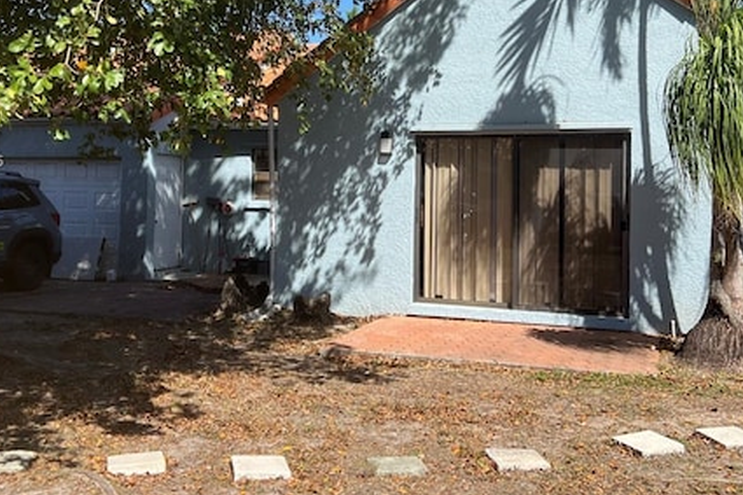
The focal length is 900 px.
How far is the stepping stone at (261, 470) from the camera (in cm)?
532.4
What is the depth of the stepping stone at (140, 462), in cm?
537.9
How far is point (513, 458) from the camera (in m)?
5.496
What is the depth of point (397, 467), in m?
5.398
